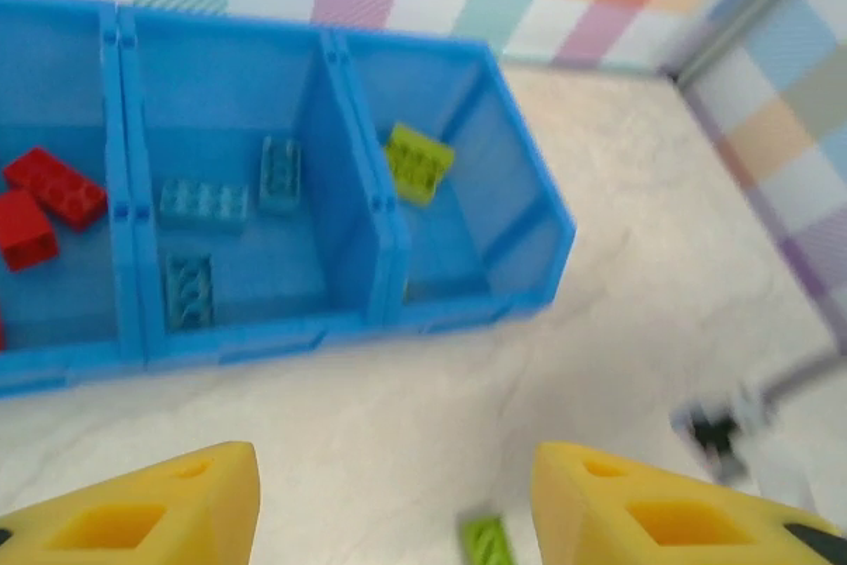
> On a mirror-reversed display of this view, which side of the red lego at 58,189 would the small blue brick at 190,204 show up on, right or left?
Left.
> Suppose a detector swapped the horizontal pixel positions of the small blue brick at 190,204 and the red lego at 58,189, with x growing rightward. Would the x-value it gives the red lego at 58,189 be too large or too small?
Too large.
